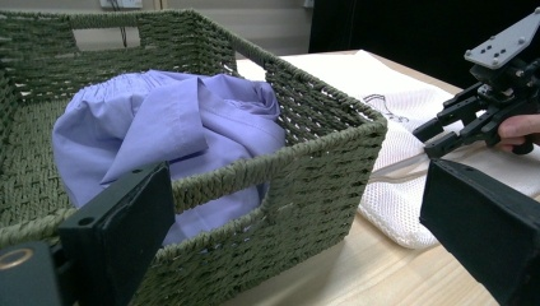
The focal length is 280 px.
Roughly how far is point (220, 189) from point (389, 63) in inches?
27.09

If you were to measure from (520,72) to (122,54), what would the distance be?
49.8 centimetres

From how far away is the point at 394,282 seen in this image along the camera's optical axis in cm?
22.0

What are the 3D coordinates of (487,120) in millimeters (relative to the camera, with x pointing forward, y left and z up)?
(325, -257, 39)

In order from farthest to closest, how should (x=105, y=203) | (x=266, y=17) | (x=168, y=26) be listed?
(x=266, y=17)
(x=168, y=26)
(x=105, y=203)

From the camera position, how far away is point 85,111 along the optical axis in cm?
19.5

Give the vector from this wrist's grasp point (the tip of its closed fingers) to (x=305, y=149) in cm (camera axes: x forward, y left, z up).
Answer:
(3.2, -0.9, 0.9)

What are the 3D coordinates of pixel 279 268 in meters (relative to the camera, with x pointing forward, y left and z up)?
(0.209, -0.007, -0.087)

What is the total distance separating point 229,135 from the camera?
0.724 feet

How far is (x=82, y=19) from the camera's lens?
14.15 inches

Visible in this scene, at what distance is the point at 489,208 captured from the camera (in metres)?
0.065

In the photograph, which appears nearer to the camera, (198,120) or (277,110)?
(198,120)

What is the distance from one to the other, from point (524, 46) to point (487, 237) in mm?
333

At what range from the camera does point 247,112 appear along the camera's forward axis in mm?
259

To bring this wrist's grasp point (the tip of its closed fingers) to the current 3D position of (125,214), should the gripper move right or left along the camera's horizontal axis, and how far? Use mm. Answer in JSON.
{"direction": "left", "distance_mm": 44}

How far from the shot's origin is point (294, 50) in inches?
73.11

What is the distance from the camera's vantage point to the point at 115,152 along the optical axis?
0.673 ft

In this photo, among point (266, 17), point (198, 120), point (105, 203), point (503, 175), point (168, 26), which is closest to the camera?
point (105, 203)

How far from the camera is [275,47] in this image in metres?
1.778

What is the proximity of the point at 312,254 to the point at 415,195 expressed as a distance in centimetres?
13.9

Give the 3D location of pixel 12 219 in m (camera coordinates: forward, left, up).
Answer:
(0.228, 0.214, -0.055)

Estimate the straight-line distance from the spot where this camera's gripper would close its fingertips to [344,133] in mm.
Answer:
61

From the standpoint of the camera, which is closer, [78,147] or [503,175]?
[78,147]

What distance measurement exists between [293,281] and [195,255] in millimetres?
94

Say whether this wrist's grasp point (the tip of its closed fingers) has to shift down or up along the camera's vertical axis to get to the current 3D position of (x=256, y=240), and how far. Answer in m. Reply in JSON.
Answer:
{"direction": "down", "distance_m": 0.048}

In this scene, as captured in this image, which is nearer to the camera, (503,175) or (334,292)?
(334,292)

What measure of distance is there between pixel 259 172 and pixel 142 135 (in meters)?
0.100
